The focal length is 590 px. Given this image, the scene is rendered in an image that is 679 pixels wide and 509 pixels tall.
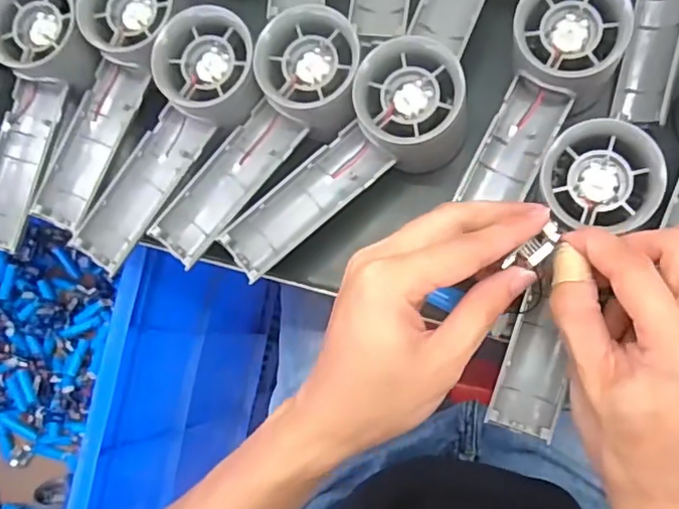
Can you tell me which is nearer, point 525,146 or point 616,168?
point 616,168

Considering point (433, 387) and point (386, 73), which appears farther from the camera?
point (386, 73)

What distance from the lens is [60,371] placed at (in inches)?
33.09

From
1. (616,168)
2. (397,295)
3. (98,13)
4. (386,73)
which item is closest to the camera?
(397,295)

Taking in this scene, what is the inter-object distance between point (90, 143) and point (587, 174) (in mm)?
291

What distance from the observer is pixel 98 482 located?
1.638 ft

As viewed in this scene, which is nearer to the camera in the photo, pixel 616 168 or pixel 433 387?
pixel 433 387

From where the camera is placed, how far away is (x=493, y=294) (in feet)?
0.864

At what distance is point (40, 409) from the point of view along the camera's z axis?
2.672 feet

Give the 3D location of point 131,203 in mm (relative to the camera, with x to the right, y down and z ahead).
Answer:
(-121, -29, 369)

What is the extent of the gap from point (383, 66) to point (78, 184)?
0.200 metres

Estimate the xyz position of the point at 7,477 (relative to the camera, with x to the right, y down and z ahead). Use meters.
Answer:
(-0.440, 0.302, 0.837)

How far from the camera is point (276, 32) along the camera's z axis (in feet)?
1.077

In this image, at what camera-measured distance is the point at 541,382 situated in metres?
0.294

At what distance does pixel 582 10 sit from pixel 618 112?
0.200 feet

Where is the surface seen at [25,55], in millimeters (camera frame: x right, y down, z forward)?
(-177, -113, 369)

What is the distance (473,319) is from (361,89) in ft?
0.445

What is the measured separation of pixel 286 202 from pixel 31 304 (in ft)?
2.063

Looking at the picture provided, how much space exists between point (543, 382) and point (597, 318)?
0.061 meters

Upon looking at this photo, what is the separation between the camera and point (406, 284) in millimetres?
245

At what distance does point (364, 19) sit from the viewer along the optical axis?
350mm

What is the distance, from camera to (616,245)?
9.50 inches

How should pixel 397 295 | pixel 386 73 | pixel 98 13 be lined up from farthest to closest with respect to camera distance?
pixel 98 13
pixel 386 73
pixel 397 295
